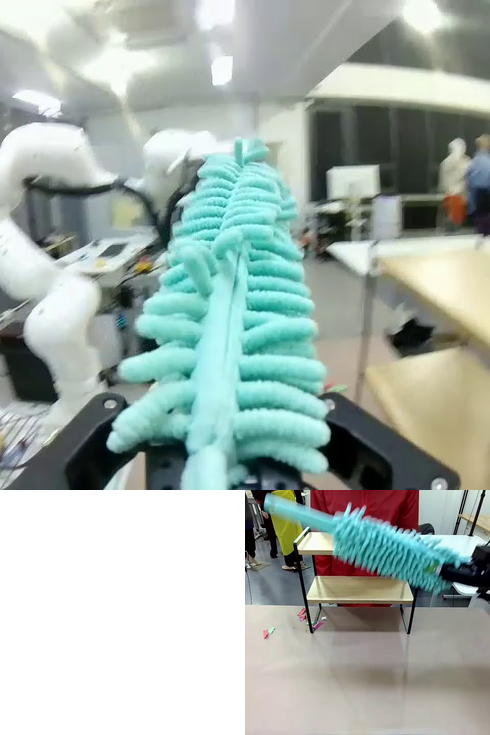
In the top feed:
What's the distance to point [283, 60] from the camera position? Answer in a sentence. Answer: Its depth is about 12.7 ft.
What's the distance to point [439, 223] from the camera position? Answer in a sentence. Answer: Its depth is about 22.2 ft.
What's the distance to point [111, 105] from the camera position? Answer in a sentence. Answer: Its depth is about 15.5 ft.
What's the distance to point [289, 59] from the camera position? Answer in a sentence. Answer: Its depth is about 12.7 ft.
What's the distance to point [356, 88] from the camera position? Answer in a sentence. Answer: Its depth is about 18.8 ft.
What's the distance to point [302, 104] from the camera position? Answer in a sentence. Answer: Its depth is about 20.1 ft.
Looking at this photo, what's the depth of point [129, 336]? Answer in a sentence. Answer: It's roughly 7.4 ft from the lens.
